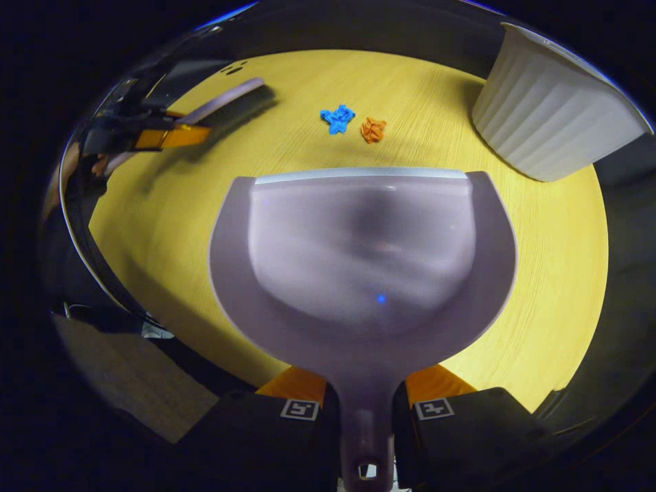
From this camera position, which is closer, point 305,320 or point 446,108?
point 305,320

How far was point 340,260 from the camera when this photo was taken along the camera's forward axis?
161 millimetres

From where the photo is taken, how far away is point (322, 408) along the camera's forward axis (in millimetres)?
68

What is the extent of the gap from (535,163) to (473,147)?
0.087m

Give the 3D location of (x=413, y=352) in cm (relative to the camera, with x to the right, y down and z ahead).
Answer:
(4.8, 7.1, 10.6)

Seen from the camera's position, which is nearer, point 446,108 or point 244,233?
point 244,233

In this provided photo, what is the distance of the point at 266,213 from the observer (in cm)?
17.7

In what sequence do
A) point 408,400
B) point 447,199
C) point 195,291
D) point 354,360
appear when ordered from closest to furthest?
point 408,400 < point 354,360 < point 447,199 < point 195,291

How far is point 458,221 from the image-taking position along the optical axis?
14.9 cm

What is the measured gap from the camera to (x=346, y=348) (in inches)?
4.95

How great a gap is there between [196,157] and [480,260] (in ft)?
1.334

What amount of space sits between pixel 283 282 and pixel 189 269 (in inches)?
6.30

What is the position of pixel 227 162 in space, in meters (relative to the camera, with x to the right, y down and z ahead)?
(-0.145, -0.131, 0.265)

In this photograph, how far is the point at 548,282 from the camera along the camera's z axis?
0.152m

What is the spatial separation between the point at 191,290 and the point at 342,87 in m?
0.405

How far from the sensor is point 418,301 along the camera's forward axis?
0.141 metres

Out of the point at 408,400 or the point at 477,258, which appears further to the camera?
the point at 477,258

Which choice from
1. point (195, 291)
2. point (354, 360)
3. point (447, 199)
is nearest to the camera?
point (354, 360)

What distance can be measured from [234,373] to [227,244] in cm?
17.1

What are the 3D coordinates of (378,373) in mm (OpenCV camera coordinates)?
(24, 76, 95)

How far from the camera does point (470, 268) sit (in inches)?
5.38

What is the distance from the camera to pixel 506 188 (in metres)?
0.191

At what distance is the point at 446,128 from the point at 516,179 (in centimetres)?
12.4
